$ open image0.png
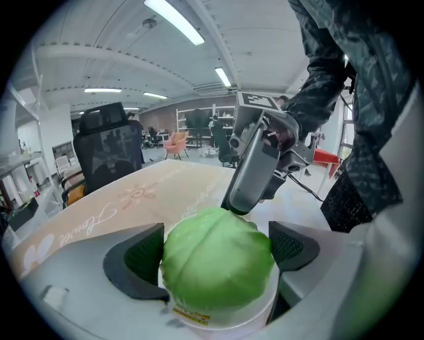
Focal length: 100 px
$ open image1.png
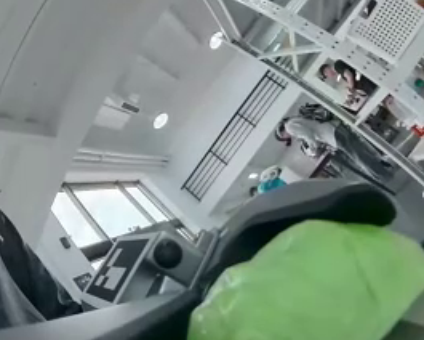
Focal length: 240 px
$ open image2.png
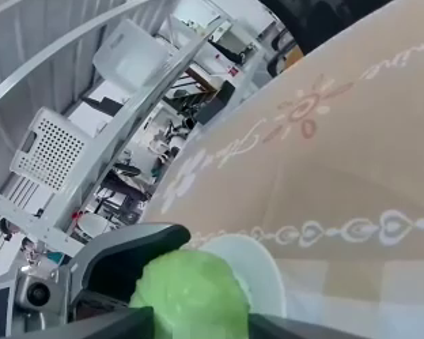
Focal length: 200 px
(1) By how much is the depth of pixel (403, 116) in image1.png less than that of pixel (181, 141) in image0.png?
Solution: 208.4 centimetres.
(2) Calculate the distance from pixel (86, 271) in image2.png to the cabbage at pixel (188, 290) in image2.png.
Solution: Approximately 9.1 centimetres.
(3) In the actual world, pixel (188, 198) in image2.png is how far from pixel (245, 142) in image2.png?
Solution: Approximately 14.3 centimetres.
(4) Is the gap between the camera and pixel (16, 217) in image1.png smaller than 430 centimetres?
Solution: Yep.
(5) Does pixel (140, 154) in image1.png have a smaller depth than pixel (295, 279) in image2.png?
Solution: Nope.
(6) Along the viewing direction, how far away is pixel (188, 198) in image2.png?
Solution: Approximately 36.6 centimetres.
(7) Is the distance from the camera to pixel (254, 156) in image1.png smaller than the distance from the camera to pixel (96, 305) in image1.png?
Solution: Nope.
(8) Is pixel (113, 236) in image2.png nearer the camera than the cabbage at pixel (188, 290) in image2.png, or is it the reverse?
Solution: The cabbage at pixel (188, 290) in image2.png.
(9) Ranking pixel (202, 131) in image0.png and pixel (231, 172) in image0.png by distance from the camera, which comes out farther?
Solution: Pixel (202, 131) in image0.png.
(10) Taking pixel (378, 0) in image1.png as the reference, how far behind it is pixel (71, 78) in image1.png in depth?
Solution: Approximately 115.9 centimetres.
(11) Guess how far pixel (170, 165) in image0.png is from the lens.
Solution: Approximately 41.0 centimetres.
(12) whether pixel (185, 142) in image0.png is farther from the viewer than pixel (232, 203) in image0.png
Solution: Yep.
